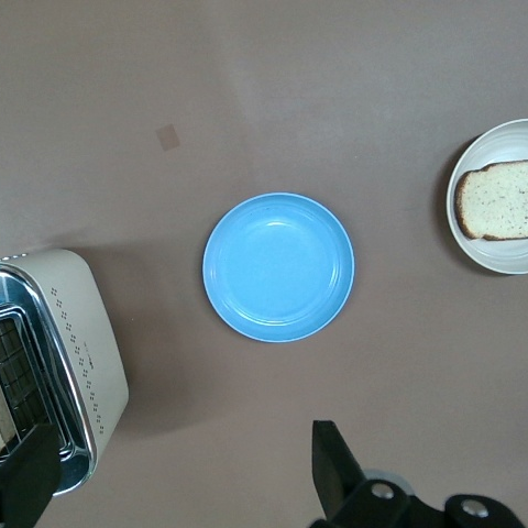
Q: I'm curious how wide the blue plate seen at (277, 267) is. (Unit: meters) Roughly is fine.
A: 0.20 m
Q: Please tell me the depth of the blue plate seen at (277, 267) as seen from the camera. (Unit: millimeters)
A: 573 mm
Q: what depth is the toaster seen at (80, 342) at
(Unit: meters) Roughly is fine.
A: 0.46 m
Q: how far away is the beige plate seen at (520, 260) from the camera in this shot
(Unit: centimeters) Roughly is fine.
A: 57 cm
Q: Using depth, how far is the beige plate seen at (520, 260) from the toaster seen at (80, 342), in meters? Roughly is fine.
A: 0.57 m
